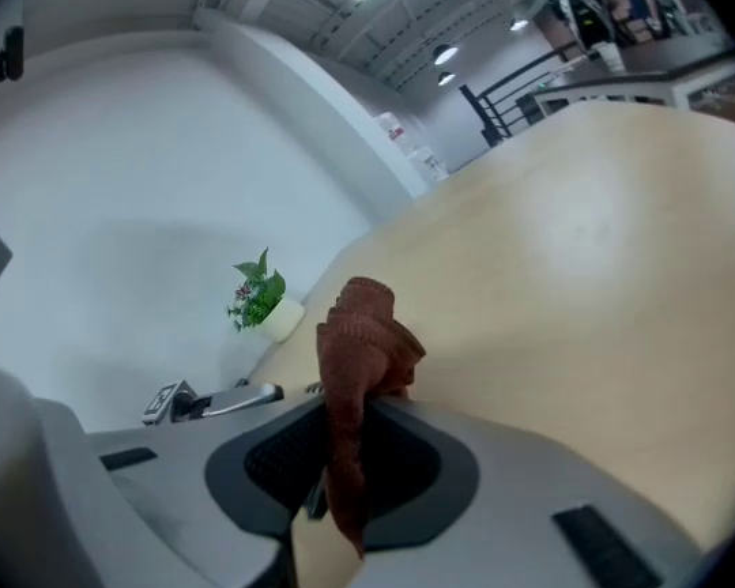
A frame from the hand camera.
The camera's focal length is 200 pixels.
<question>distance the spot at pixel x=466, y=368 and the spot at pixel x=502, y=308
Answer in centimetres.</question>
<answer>Around 5.8 cm.</answer>
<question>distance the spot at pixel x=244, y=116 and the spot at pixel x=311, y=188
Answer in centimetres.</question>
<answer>Around 57.1 cm.</answer>
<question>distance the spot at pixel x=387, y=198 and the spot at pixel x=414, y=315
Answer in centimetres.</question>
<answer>Around 113.5 cm.</answer>
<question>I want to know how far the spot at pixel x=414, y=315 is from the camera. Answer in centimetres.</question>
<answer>Somewhere near 23.1 cm.</answer>
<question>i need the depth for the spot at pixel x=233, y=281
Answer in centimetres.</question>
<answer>The spot at pixel x=233, y=281 sits about 56.4 cm away.</answer>
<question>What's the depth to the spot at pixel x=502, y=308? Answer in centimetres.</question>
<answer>Approximately 15.4 cm.</answer>
